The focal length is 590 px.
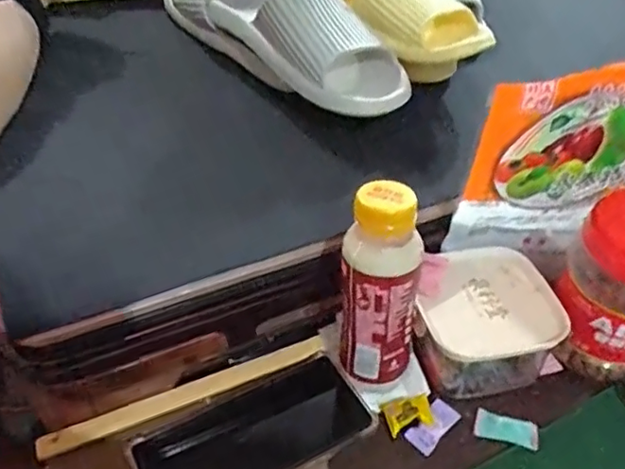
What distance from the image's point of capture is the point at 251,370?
48.2cm

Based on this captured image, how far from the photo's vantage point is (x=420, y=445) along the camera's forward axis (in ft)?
1.429

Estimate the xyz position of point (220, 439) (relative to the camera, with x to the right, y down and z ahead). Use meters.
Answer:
(-0.083, 0.186, 0.546)

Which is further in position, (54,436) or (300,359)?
(300,359)

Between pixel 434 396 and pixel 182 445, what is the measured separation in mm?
226

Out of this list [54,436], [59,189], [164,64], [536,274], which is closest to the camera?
[54,436]

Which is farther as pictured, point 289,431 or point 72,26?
point 72,26

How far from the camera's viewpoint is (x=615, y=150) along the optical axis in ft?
1.477

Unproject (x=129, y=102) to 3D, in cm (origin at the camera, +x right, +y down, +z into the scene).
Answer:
(-17.4, -12.6, 56.6)

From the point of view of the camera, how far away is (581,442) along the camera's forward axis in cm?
44.2

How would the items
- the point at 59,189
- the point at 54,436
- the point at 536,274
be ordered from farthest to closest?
the point at 59,189 → the point at 536,274 → the point at 54,436

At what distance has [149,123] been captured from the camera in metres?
0.589

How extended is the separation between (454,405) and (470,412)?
0.043 feet

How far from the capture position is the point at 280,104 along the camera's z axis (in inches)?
23.27

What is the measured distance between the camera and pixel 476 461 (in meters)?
0.432

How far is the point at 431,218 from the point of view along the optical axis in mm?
488

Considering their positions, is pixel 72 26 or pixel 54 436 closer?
pixel 54 436

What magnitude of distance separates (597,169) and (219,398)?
0.347 meters

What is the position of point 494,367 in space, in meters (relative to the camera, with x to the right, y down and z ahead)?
(0.146, 0.107, 0.472)

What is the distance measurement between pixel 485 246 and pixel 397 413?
0.537 feet

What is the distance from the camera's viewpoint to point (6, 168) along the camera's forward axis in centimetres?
51.5

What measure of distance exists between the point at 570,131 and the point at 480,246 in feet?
0.416

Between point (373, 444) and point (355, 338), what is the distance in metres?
0.079
